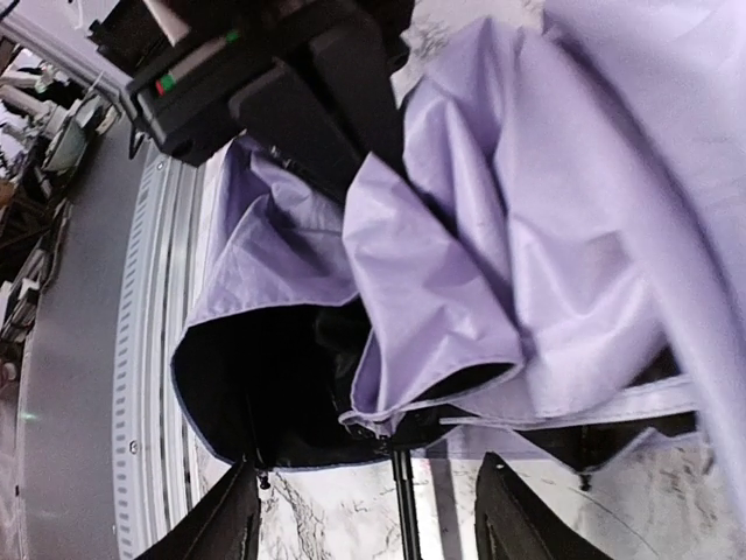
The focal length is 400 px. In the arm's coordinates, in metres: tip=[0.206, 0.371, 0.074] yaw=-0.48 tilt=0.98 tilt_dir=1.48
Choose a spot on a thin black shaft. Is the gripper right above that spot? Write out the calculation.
Thin black shaft: at (400, 455)
Spot straight below the gripper: (443, 467)
Gap right in the picture: about -0.005 m
Gap up in the picture: about 0.006 m
Picture right, in the arm's axes = (cos(yaw), sin(yaw)) = (cos(-0.48), sin(-0.48)) = (0.887, -0.462)
Picture up, in the arm's axes = (-sin(yaw), cos(yaw)) = (0.462, 0.887)
Move = gap right * picture right + gap up * picture up = -0.005 * (0.887, -0.462) + 0.006 * (0.462, 0.887) = (-0.002, 0.008) m
New position = tip + move = (0.206, 0.371) + (-0.002, 0.008) = (0.204, 0.379) m
Length of the move = sqrt((-0.002)^2 + 0.008^2) = 0.008 m
Lined up (within 0.02 m)? 0.008 < 0.02, so yes
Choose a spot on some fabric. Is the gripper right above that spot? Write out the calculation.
Fabric: at (557, 238)
Spot straight below the gripper: (443, 467)
Gap right in the picture: about 0.054 m
Gap up in the picture: about 0.046 m
Picture right, in the arm's axes = (cos(yaw), sin(yaw)) = (cos(-0.48), sin(-0.48)) = (0.887, -0.462)
Picture up, in the arm's axes = (-sin(yaw), cos(yaw)) = (0.462, 0.887)
Move = gap right * picture right + gap up * picture up = 0.054 * (0.887, -0.462) + 0.046 * (0.462, 0.887) = (0.069, 0.016) m
New position = tip + move = (0.206, 0.371) + (0.069, 0.016) = (0.275, 0.387) m
Length of the move = sqrt(0.069^2 + 0.016^2) = 0.071 m
Lined up (within 0.02 m)? 0.071 >= 0.02, so no
